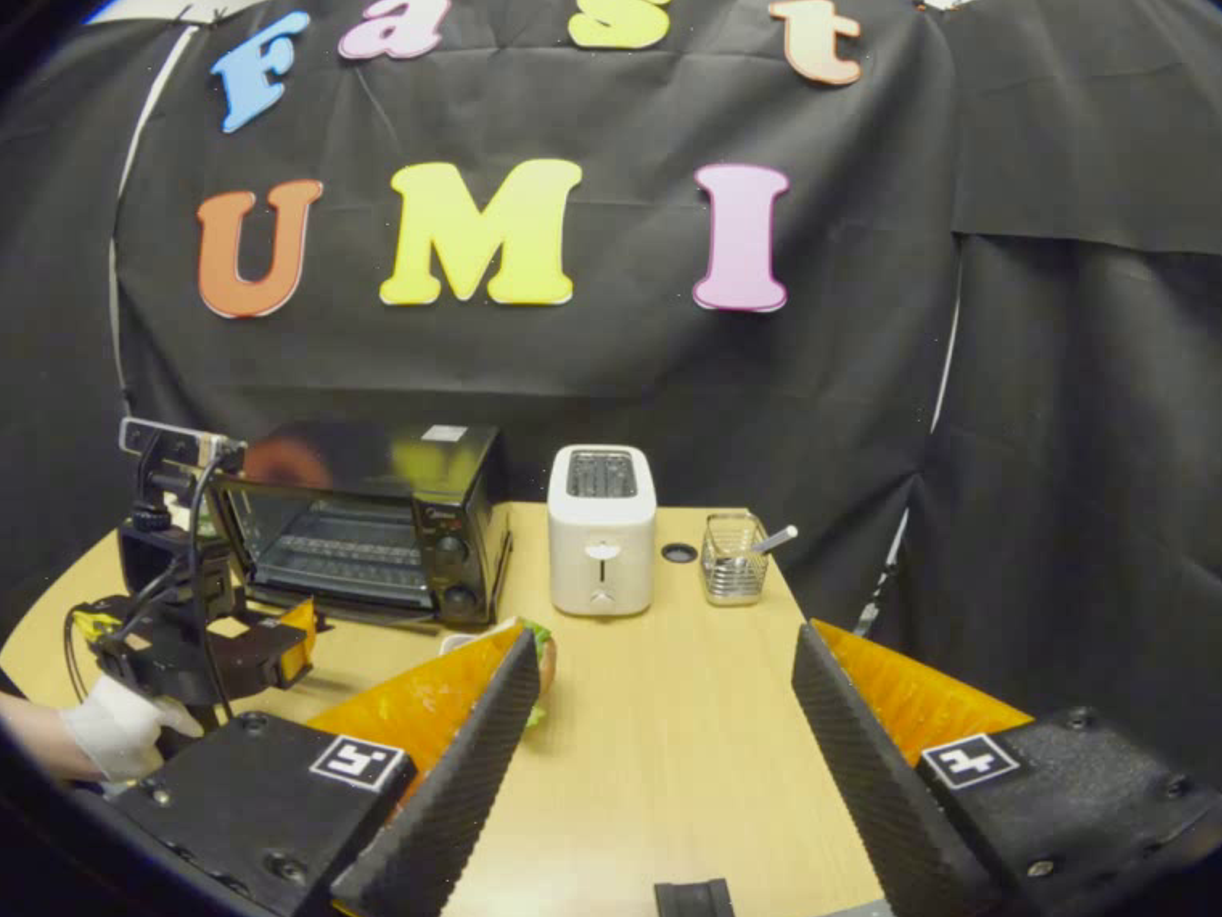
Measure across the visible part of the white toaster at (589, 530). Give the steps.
Physical size ≈ 11.5 cm
Opposite edges: (549, 530), (653, 530)
Size in the image = 653 − 549 = 104 px
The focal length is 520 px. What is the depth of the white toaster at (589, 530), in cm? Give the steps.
Distance = focal length × physical size / size in the image = 520 × 11.5 / 104 = 57.5 cm
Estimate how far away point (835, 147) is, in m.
0.772
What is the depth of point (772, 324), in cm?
89.4
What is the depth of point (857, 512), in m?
1.015
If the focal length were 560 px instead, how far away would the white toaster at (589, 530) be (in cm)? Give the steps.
Distance = focal length × physical size / size in the image = 560 × 11.5 / 104 = 61.9 cm
